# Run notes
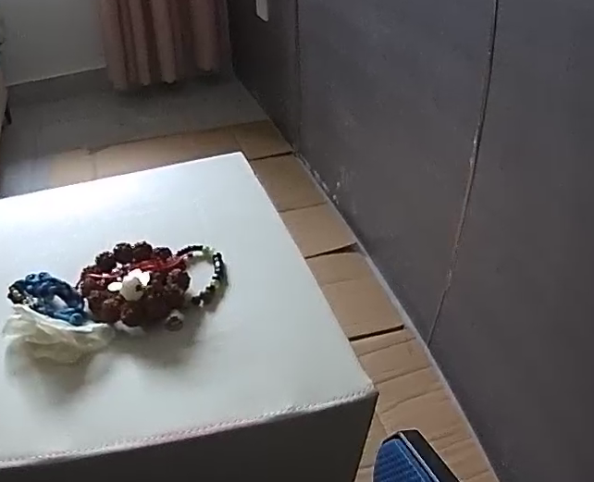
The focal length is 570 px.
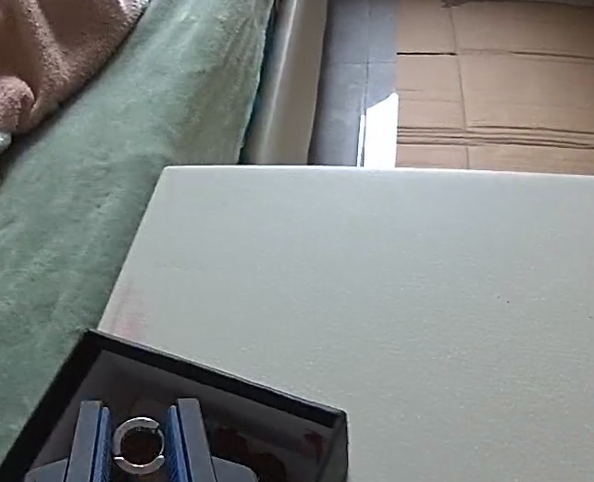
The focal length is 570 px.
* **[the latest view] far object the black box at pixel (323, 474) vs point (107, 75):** point (107, 75)
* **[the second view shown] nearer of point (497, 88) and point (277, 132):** point (277, 132)
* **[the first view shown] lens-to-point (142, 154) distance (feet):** 5
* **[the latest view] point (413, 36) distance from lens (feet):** 4
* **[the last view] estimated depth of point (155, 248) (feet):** 1
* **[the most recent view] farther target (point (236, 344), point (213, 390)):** point (236, 344)
